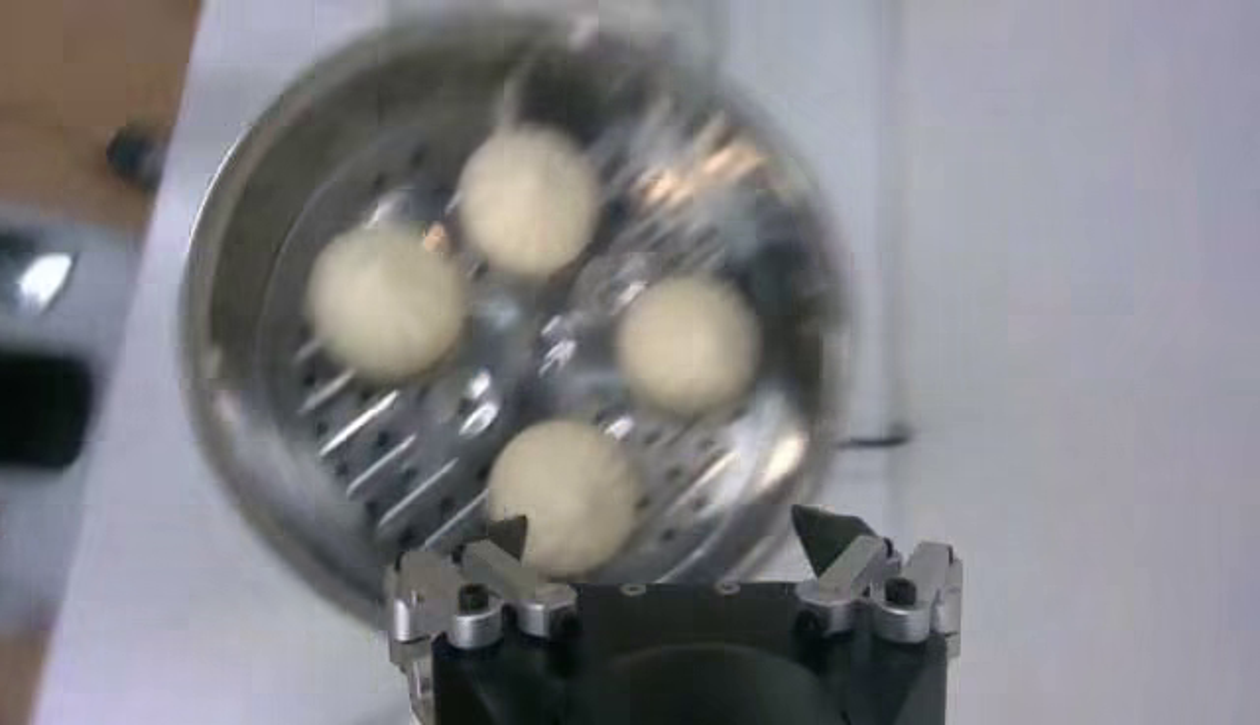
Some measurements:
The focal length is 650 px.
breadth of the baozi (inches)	2.9
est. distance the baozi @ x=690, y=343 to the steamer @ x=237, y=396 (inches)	8.2
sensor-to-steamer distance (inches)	11.1
